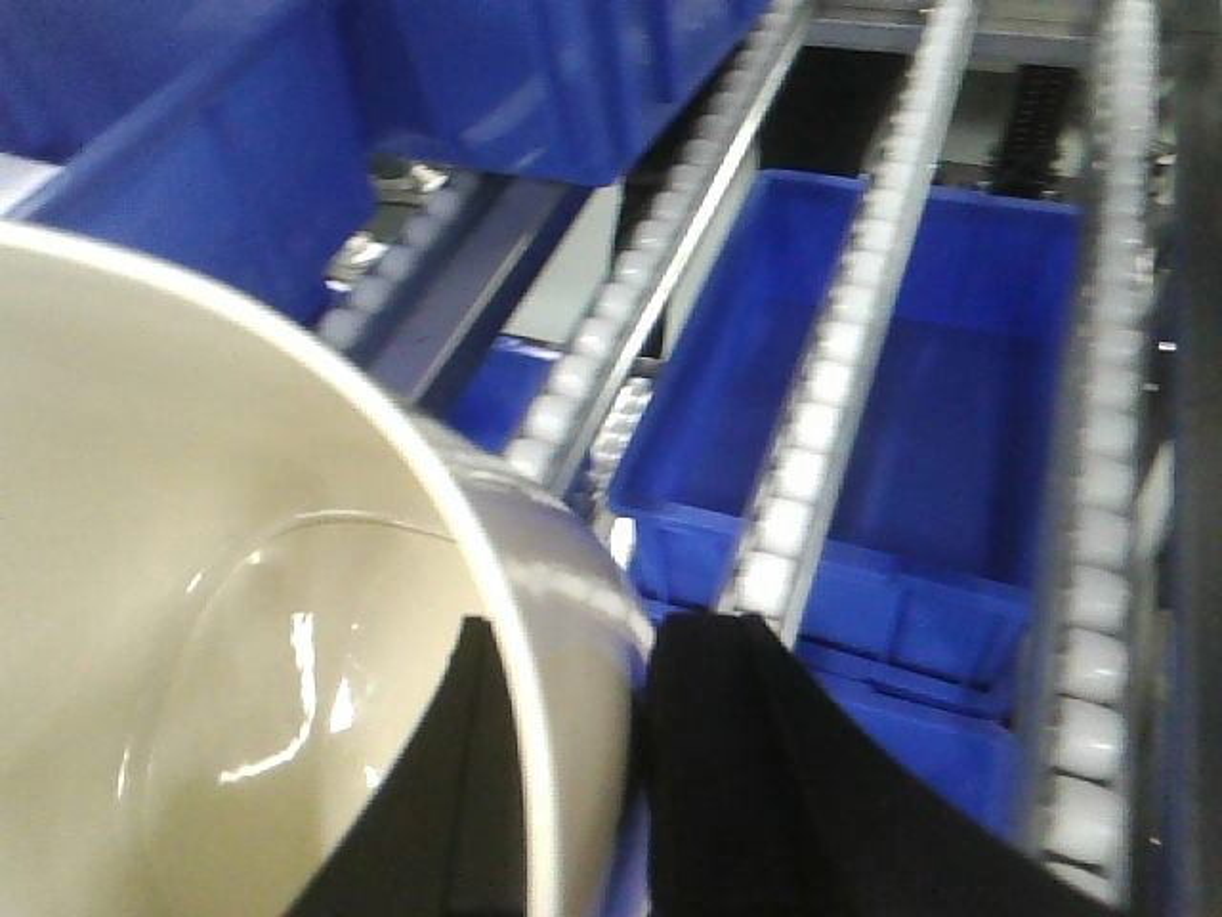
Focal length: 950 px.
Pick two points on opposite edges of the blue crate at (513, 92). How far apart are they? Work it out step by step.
True size ≈ 23.6 cm
Edge pixels: (359, 92), (694, 92)
Apparent size = 694 - 359 = 335 px
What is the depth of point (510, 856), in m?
0.076
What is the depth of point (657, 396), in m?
0.850
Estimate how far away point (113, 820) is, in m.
0.163
